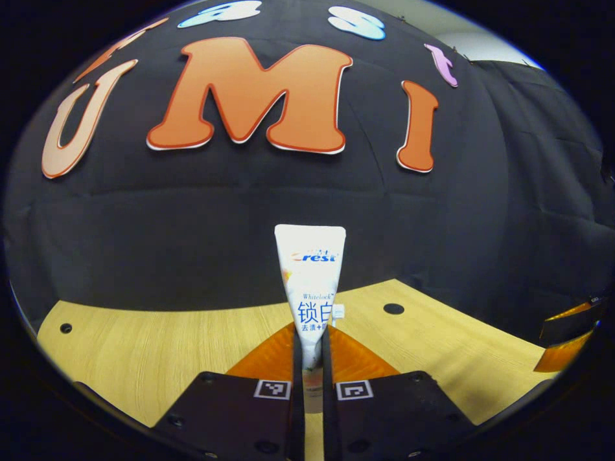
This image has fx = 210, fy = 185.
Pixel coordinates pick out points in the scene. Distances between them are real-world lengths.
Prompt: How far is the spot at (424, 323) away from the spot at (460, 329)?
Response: 4.3 inches

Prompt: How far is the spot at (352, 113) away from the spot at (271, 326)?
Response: 23.3 inches

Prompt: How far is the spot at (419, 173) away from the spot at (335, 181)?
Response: 11.9 inches

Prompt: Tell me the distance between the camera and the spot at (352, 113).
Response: 15.5 inches

